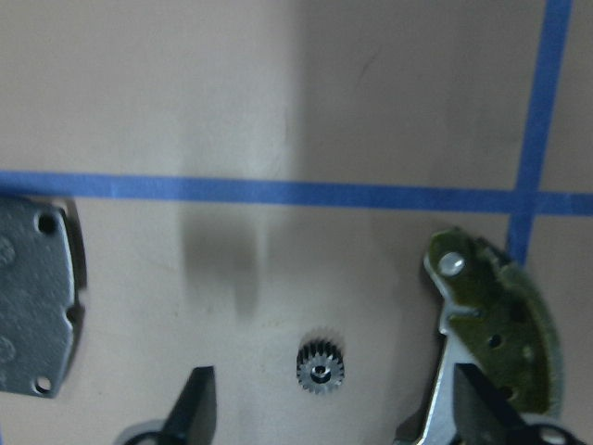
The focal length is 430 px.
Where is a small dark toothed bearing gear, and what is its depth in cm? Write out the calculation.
Location: (320, 363)
Endpoints: (320, 340), (320, 393)
Size in the image = 393 - 340 = 53 px
Real size: about 2.6 cm
Depth = focal length * real size / size in the image = 430 * 2.6 / 53 = 21.1 cm
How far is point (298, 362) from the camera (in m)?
0.209
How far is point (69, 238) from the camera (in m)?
0.195
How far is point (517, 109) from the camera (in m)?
0.184
